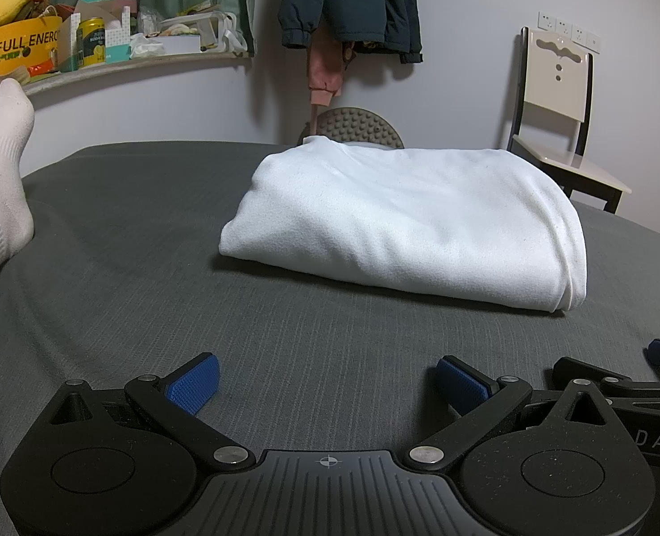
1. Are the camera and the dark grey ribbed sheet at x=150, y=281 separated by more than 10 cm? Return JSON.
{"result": true}
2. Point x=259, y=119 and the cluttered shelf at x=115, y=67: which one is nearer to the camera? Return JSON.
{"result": "cluttered shelf at x=115, y=67"}
